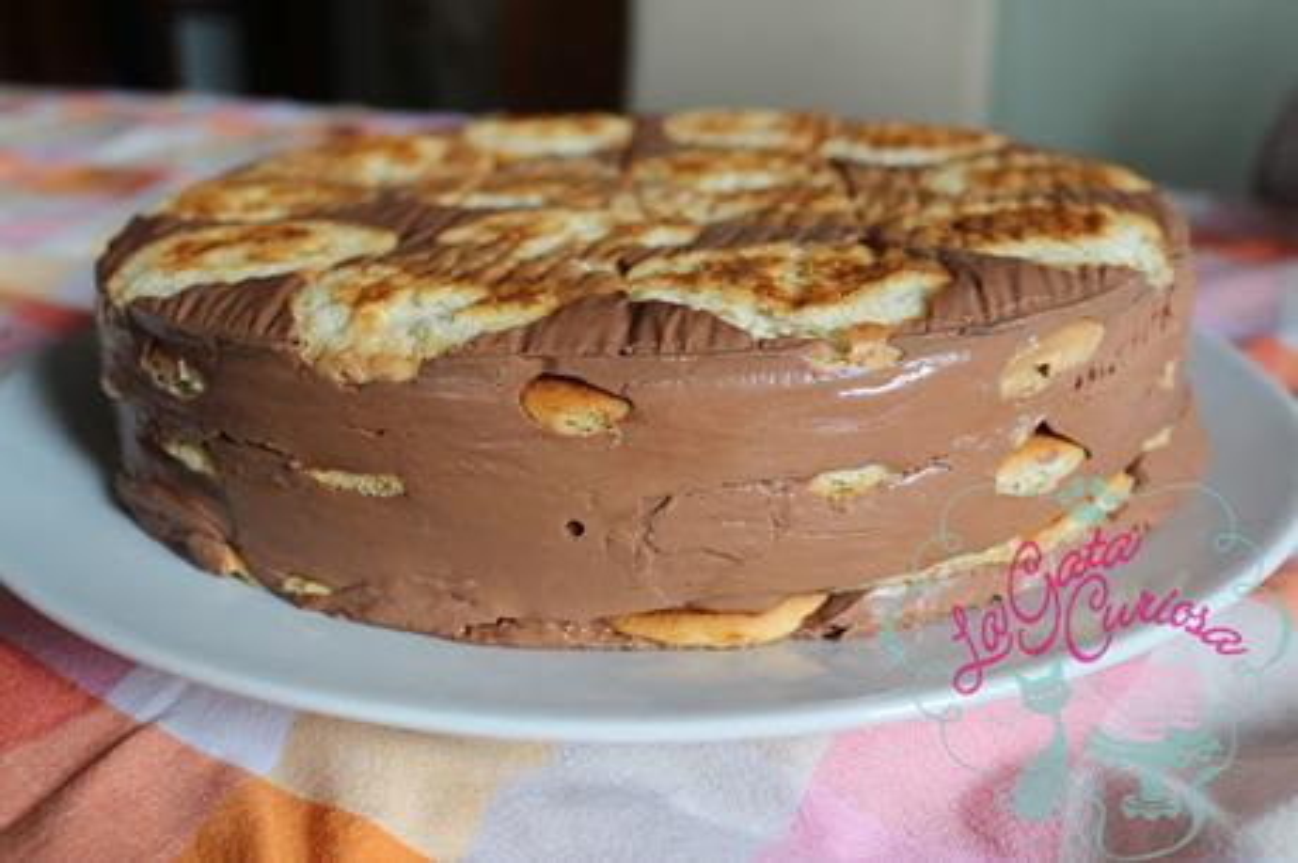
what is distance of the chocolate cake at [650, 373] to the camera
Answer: 0.49 metres, roughly.
